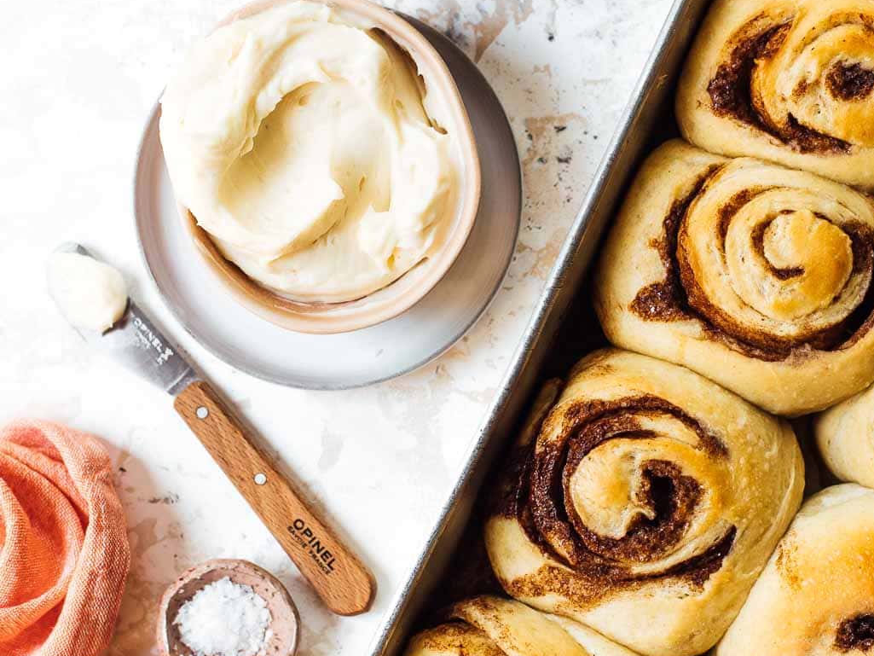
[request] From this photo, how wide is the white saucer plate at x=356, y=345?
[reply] about 5.1in
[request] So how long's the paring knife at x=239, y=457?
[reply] about 6.7in
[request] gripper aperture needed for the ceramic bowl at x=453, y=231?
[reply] about 4.2in
